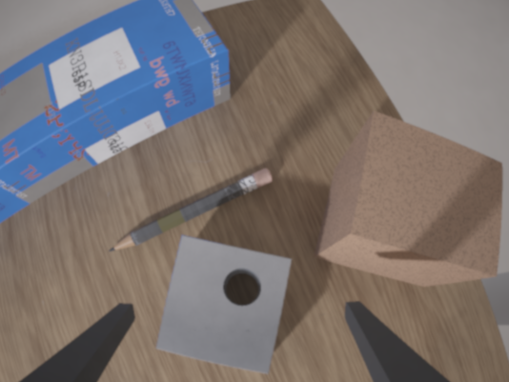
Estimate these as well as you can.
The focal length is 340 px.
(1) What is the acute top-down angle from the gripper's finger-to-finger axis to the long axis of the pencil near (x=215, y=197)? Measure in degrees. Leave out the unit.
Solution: 26
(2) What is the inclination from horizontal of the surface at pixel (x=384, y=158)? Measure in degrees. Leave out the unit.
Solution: 0
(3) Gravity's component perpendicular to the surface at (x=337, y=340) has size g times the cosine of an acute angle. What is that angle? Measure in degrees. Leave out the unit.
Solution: 0
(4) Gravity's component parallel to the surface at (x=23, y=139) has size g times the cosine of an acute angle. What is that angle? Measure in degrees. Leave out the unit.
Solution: 90
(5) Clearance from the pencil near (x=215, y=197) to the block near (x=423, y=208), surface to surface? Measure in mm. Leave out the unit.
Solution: 38
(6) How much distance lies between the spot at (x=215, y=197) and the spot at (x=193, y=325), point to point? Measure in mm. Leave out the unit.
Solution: 78
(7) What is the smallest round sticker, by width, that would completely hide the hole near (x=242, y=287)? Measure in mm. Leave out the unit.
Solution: 19
